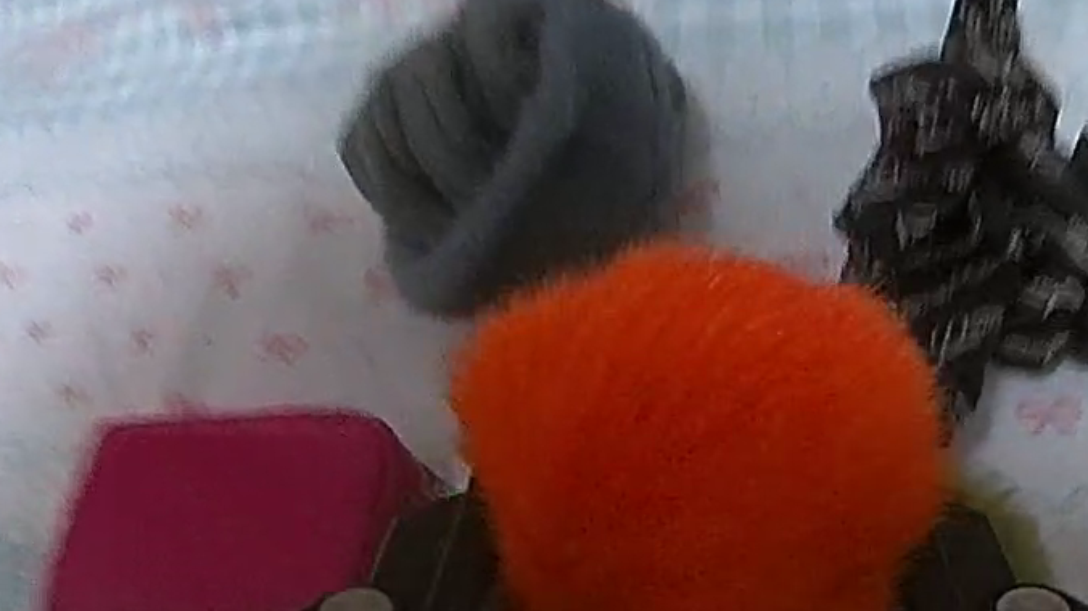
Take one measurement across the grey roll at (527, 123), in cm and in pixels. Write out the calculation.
Physical size: about 8.6 cm
Edge pixels: (361, 196), (674, 59)
Size in the image = sqrt((674 - 361)^2 + (196 - 59)^2) = 342 px
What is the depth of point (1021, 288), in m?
0.202
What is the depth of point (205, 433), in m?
0.207
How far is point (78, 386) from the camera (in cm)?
26.4
